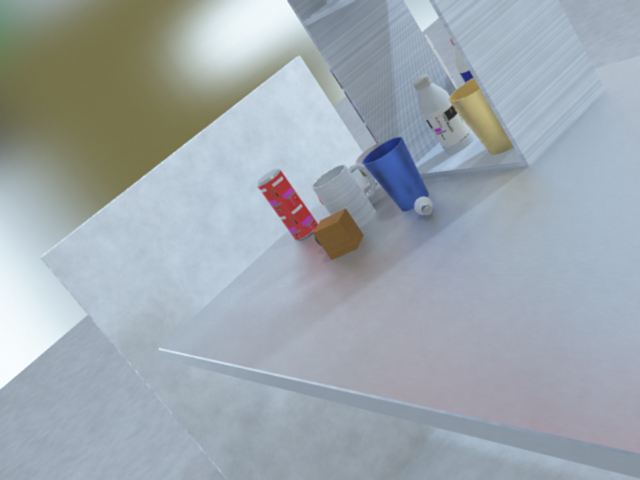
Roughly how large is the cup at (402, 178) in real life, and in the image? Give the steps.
True size ~ 11.0 cm
Opposite edges: (379, 146), (417, 198)
Size in the image = sqrt((417 - 379)**2 + (198 - 146)**2) = 64 px
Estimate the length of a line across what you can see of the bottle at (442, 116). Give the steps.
True size ~ 14.2 cm
Opposite edges: (419, 77), (462, 149)
Size in the image = sqrt((462 - 419)**2 + (149 - 77)**2) = 84 px
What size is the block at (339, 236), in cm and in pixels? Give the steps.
True size ~ 6.7 cm
Opposite edges: (327, 217), (349, 251)
Size in the image = sqrt((349 - 327)**2 + (251 - 217)**2) = 40 px
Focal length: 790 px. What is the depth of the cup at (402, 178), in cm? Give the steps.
Distance = focal length * true size / size in the image = 790 * 11.0 / 64 = 135.8 cm
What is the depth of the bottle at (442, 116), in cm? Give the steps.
Distance = focal length * true size / size in the image = 790 * 14.2 / 84 = 133.5 cm
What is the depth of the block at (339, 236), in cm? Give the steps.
Distance = focal length * true size / size in the image = 790 * 6.7 / 40 = 132.3 cm
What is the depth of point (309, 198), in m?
1.895
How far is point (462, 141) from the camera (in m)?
1.335
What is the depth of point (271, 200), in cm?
144.1
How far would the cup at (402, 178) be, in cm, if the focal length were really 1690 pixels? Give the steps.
Distance = focal length * true size / size in the image = 1690 * 11.0 / 64 = 290.5 cm
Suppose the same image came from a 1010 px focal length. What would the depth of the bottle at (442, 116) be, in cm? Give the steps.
Distance = focal length * true size / size in the image = 1010 * 14.2 / 84 = 170.7 cm
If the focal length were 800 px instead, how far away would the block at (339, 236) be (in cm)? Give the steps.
Distance = focal length * true size / size in the image = 800 * 6.7 / 40 = 134.0 cm
